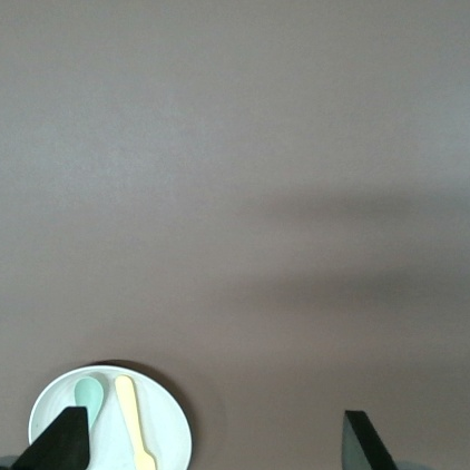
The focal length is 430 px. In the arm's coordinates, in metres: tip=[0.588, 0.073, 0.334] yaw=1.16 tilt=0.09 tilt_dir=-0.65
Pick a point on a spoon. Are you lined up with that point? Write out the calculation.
Spoon: pixel (88, 389)
Going straight down, the gripper lands at: (241, 275)
Offset right in the picture ≈ -0.189 m
Offset up in the picture ≈ -0.137 m
Picture right, in the arm's axes = (cos(yaw), sin(yaw)) = (cos(1.16), sin(1.16)) = (0.399, 0.917)
Picture up, in the arm's axes = (-sin(yaw), cos(yaw)) = (-0.917, 0.399)
Move = offset right × picture right + offset up × picture up = -0.189 × (0.399, 0.917) + (-0.137) × (-0.917, 0.399) = (0.050, -0.228) m
New position = tip + move = (0.588, 0.073) + (0.050, -0.228) = (0.638, -0.155) m
Distance to move = √(0.050² + (-0.228)²) = 0.233 m
Lined up (within 0.02 m)? 0.233 ≥ 0.02, so no
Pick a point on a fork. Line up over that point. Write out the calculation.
Fork: pixel (145, 462)
Going straight down, the gripper lands at: (241, 275)
Offset right in the picture ≈ -0.126 m
Offset up in the picture ≈ -0.237 m
Picture right, in the arm's axes = (cos(yaw), sin(yaw)) = (cos(1.16), sin(1.16)) = (0.399, 0.917)
Picture up, in the arm's axes = (-sin(yaw), cos(yaw)) = (-0.917, 0.399)
Move = offset right × picture right + offset up × picture up = -0.126 × (0.399, 0.917) + (-0.237) × (-0.917, 0.399) = (0.167, -0.210) m
New position = tip + move = (0.588, 0.073) + (0.167, -0.210) = (0.755, -0.137) m
Distance to move = √(0.167² + (-0.210)²) = 0.268 m
Already lined up (within 0.02 m)? 0.268 ≥ 0.02, so no
